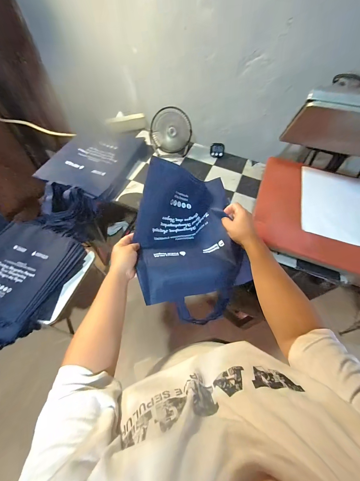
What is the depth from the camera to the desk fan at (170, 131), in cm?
89.2
